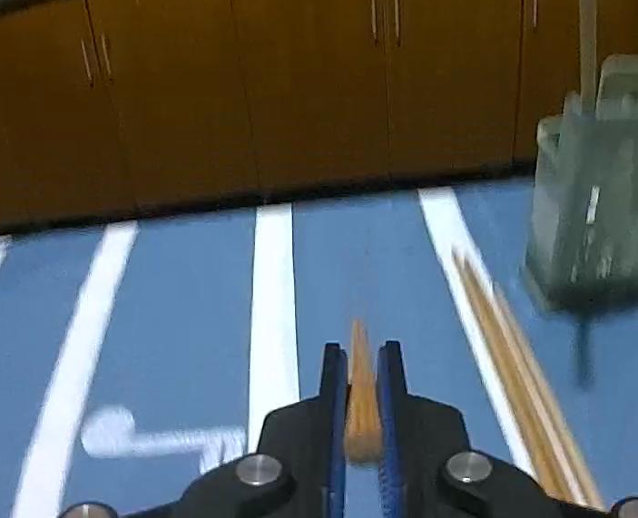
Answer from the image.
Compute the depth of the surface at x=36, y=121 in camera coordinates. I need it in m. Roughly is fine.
Around 1.4 m

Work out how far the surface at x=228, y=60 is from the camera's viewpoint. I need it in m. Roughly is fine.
Around 1.4 m

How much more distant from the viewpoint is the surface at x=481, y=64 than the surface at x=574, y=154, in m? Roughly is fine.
Around 1.1 m

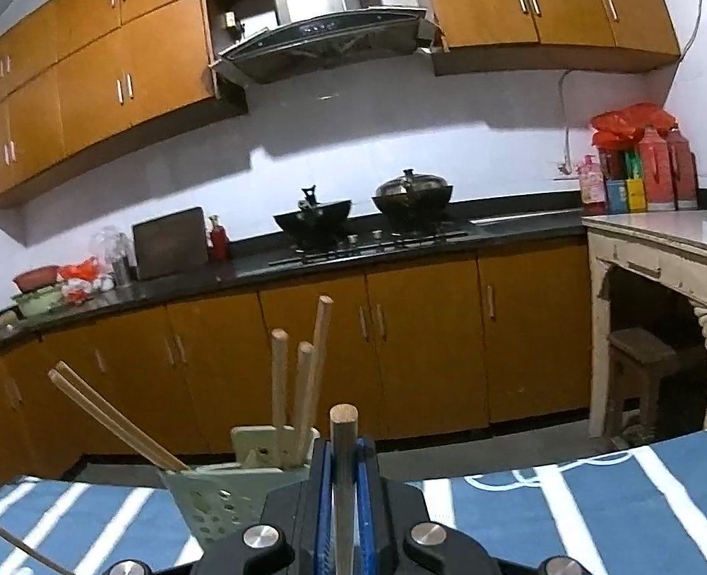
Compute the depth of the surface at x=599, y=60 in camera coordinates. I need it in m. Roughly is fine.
Around 1.5 m

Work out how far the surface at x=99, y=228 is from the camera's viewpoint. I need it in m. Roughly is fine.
Around 2.1 m

